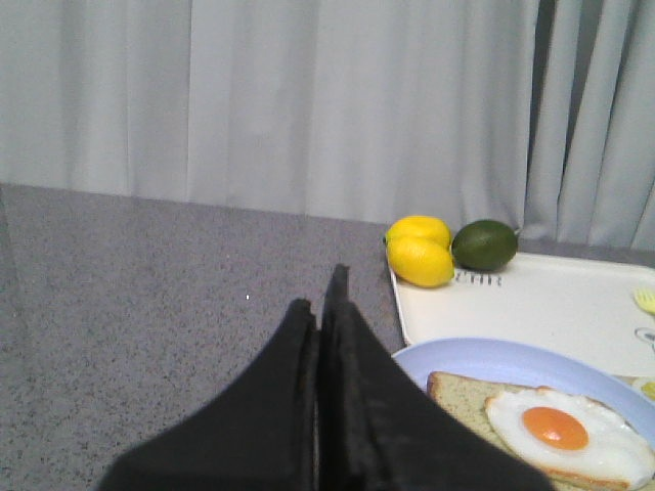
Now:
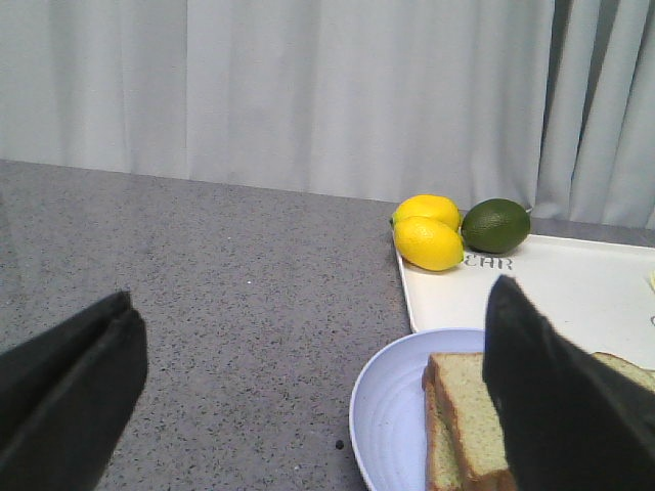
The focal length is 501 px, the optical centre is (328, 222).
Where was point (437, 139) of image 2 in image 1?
[428, 163]
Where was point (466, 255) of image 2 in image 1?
[456, 272]
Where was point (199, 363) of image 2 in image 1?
[199, 371]
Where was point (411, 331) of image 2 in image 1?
[405, 344]
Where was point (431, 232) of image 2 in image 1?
[422, 250]
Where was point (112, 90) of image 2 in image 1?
[116, 116]
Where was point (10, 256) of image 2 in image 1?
[17, 272]
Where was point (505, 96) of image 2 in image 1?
[491, 122]
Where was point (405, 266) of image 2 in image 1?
[398, 283]
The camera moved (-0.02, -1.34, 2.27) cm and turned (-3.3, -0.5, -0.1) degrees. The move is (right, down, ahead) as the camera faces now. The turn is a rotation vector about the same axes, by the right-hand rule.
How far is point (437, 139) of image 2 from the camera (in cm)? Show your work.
Same point in image 1: (428, 163)
Lens distortion: small
With the camera's turn undone = (428, 163) rotated by (3.3, 0.5, 0.1) degrees = (434, 134)
Parallax in y = 134 - 139 = -5 px, too small to triangulate
Depth by eye ≈ 71.8 cm
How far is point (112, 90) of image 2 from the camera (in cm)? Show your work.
Same point in image 1: (116, 116)
Lens distortion: small
With the camera's turn undone = (116, 116) rotated by (3.3, 0.5, 0.1) degrees = (118, 86)
Parallax in x = 118 - 112 = 6 px, too small to triangulate
Depth by eye ≈ 69.3 cm
